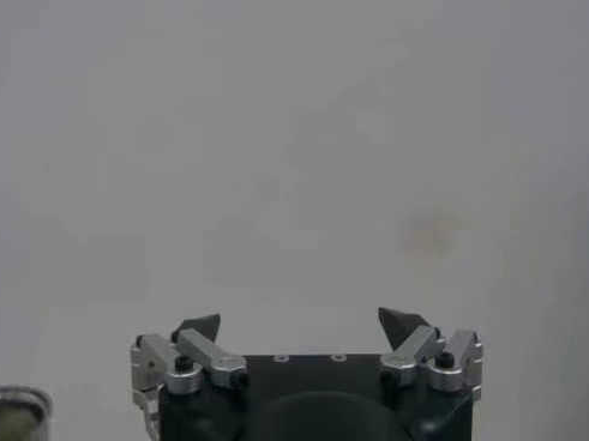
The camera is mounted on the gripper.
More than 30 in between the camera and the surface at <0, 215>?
Nope.
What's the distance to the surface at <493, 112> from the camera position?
22 in.
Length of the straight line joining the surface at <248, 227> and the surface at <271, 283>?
3 in.
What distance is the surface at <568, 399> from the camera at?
22 in.
